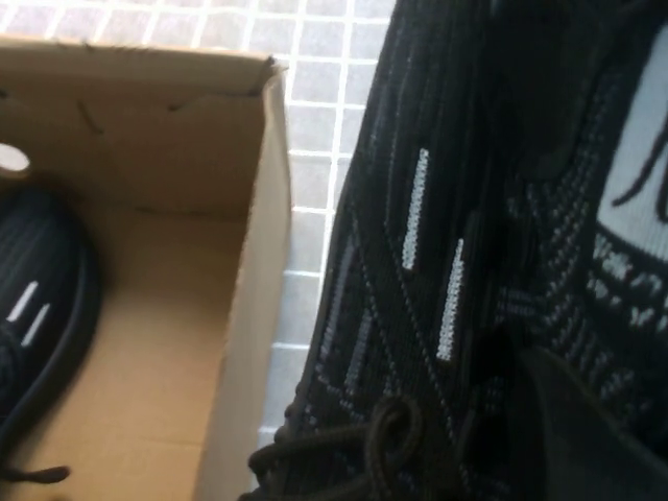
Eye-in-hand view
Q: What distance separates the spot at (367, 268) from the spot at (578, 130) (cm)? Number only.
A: 4.8
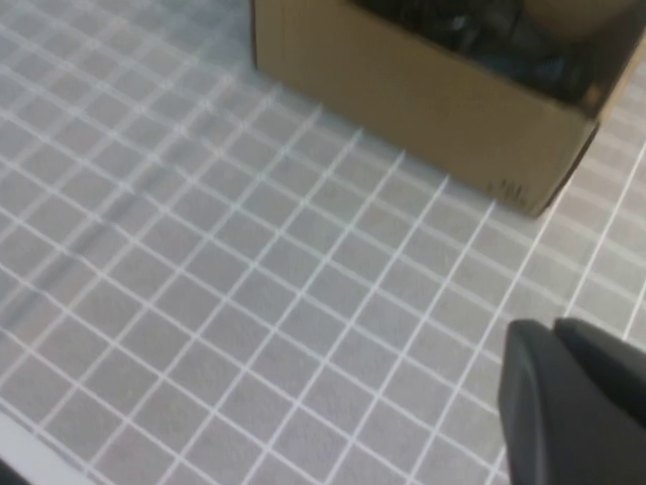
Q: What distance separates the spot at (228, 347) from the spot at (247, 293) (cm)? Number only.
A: 4.8
